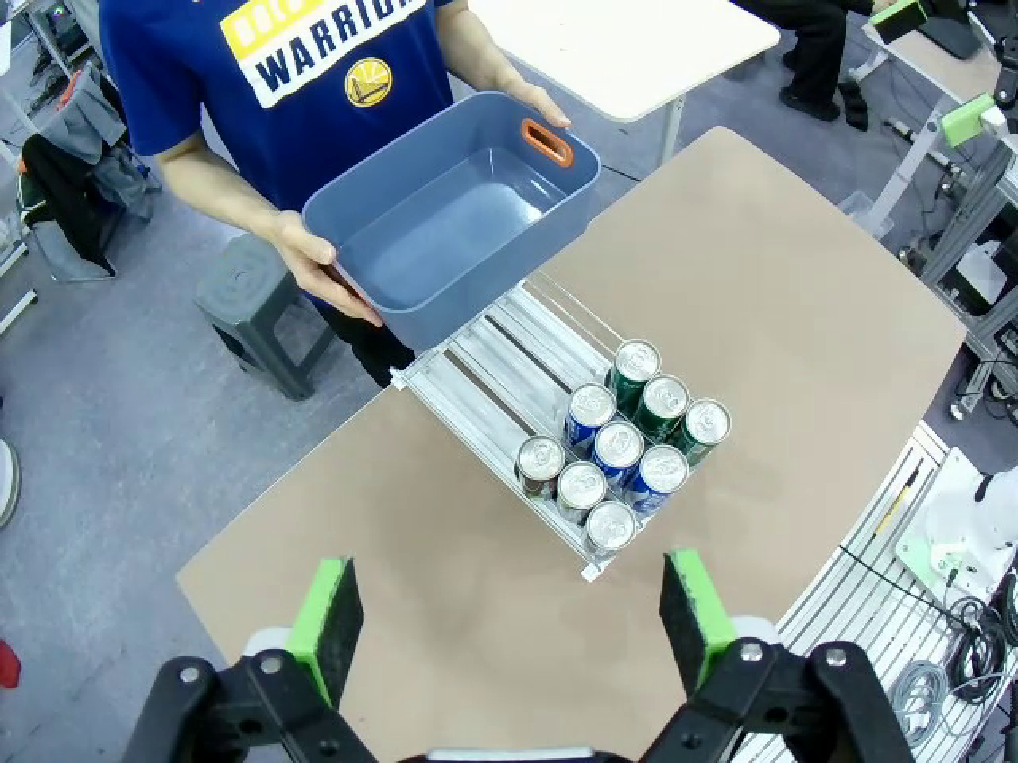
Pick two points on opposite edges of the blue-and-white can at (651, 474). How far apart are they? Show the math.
Actual size ≈ 4.5 cm
Edges: (640, 463), (670, 494)
Size in pixels = √((670 − 640)² + (494 − 463)²) = 43 px
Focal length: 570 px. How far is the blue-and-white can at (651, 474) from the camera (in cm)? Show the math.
Depth = focal length × actual size ÷ size in pixels = 570 × 4.5 ÷ 43 = 59.7 cm
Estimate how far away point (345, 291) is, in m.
0.546
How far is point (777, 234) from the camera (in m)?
0.850
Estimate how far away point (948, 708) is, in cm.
64.7
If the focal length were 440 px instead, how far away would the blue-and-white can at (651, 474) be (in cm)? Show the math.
Depth = focal length × actual size ÷ size in pixels = 440 × 4.5 ÷ 43 = 46.0 cm
